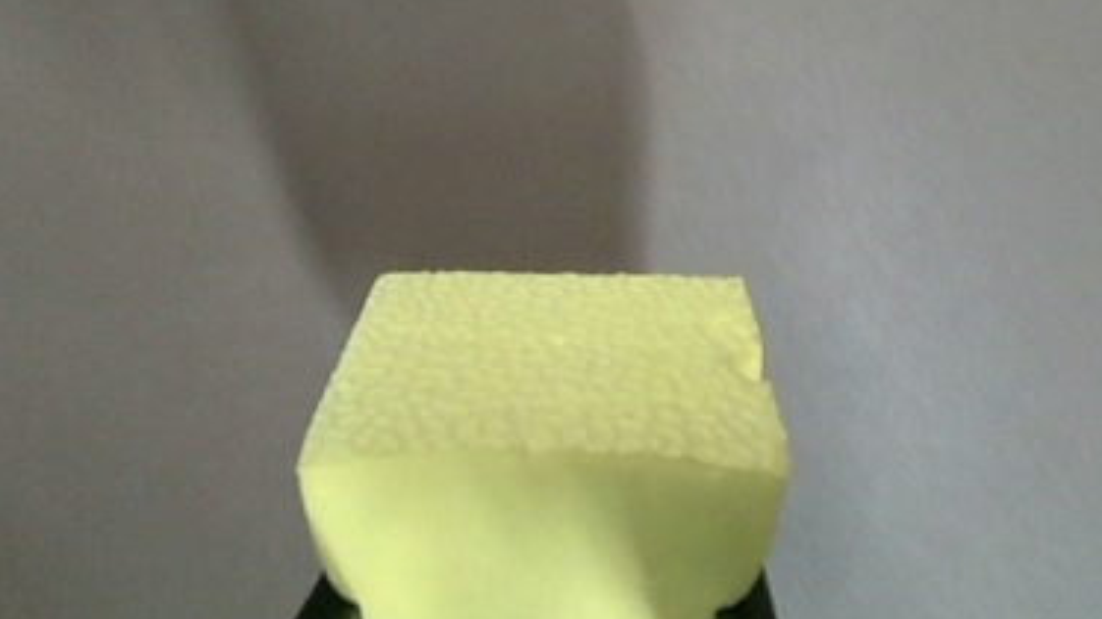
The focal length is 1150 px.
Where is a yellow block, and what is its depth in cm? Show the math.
Position in the image: (540, 470)
Opposite edges: (332, 572), (754, 578)
Apparent size = sqrt((754 - 332)^2 + (578 - 572)^2) = 422 px
Physical size ≈ 5.1 cm
Depth = focal length * physical size / apparent size = 1150 * 5.1 / 422 = 13.9 cm
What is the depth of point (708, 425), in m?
0.138
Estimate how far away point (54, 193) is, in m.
0.235
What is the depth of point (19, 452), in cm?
25.6
